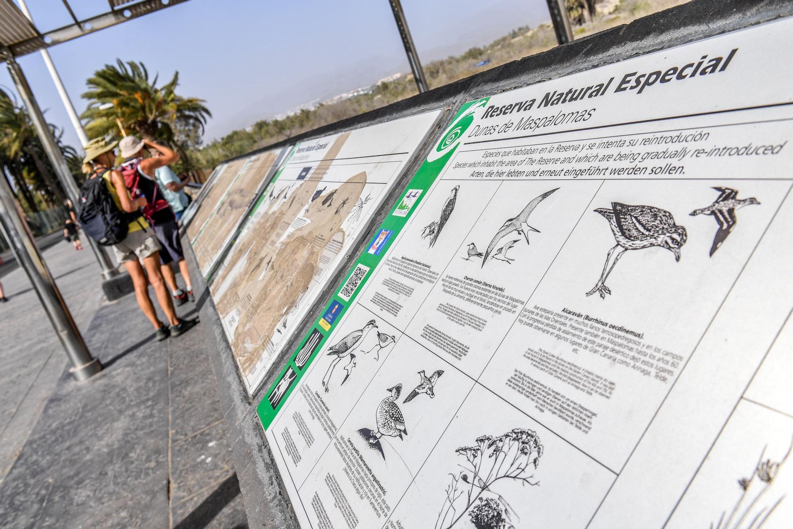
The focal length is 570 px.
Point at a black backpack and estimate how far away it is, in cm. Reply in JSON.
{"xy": [101, 212], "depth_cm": 388.4}
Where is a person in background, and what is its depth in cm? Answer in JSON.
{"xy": [135, 241], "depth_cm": 420.6}
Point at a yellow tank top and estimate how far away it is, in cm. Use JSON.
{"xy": [112, 192], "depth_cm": 391.1}
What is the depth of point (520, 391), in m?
1.310
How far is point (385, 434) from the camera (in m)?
1.464
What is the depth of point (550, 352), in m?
1.304
